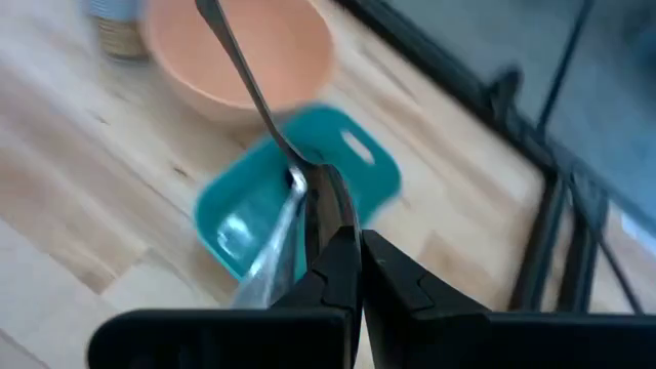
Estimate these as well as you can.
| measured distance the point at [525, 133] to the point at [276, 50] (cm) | 32.7 |
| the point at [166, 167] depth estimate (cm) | 27.5 |
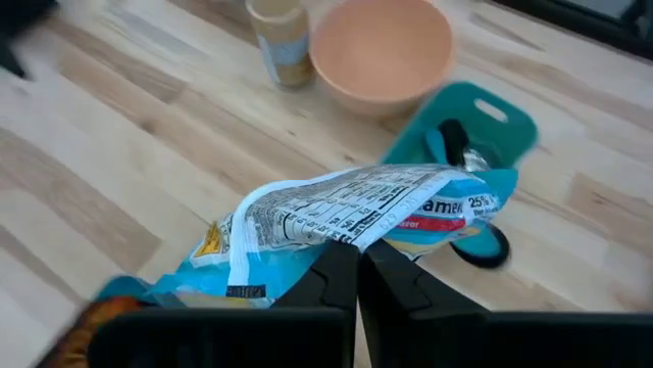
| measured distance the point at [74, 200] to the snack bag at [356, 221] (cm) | 41.2 |
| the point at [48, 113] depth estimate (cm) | 43.0 |
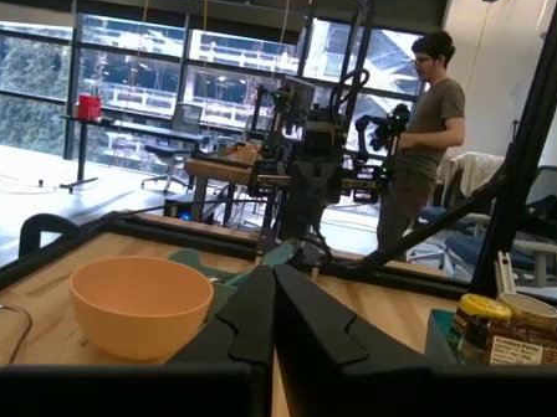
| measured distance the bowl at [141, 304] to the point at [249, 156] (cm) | 184.9 |
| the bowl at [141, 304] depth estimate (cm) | 46.9 |
